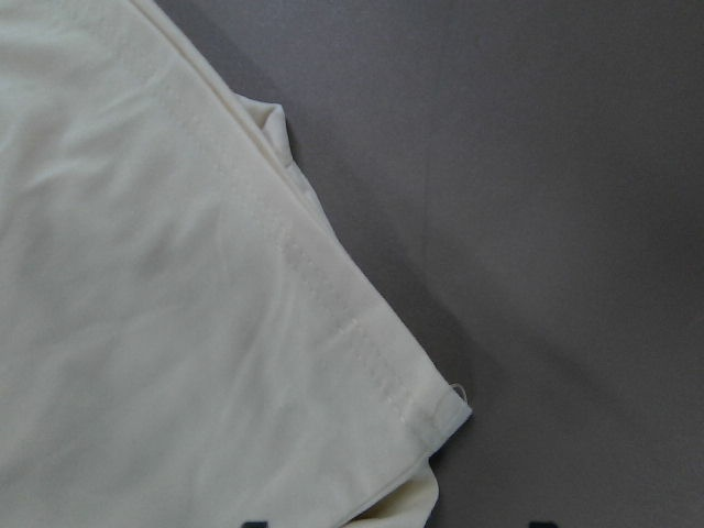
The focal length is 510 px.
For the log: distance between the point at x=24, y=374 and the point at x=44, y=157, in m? I get 0.080 m.
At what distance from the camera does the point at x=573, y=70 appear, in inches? Looks like 7.1 in.
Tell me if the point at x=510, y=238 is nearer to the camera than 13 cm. no
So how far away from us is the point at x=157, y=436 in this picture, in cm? It's roughly 17.9 cm from the lens.
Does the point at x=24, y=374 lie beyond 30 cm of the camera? no
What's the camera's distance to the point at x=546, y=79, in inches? Close to 7.2 in.
